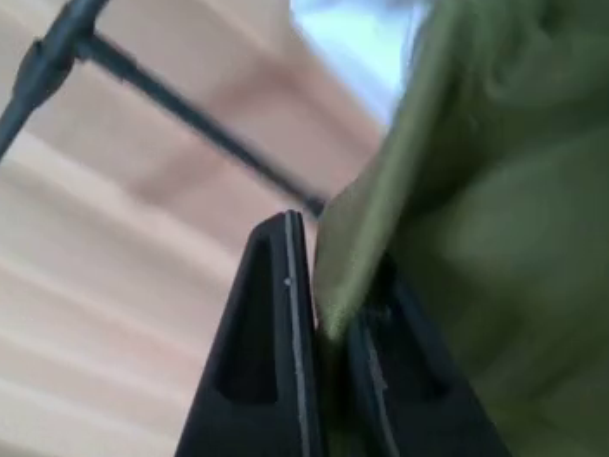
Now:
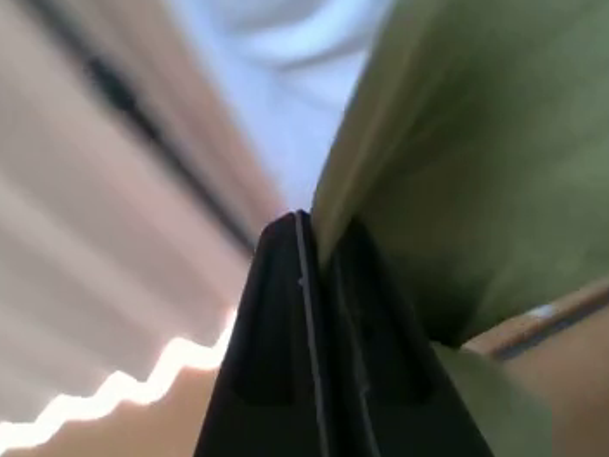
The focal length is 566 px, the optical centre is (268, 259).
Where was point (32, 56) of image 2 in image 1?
[253, 186]
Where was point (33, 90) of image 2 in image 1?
[257, 212]
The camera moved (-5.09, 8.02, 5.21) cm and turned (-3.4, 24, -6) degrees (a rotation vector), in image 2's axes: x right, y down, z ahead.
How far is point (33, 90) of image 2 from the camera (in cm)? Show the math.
Same point in image 1: (257, 212)
Lens distortion: small
With the camera's turn undone = (257, 212) rotated by (3.4, -24, 6) degrees = (10, 156)
Shift in y = 156 - 90 = 66 px
Pixels from centre = 156 - 259 = -103 px
Depth = (focal length * move down - pixels from centre * move ahead) / shift = (566 * 8.02 - (-103) * 5.21) / 66 = (4539.32 - (-536.63)) / 66 = 5075.95 / 66 = 76.9 cm
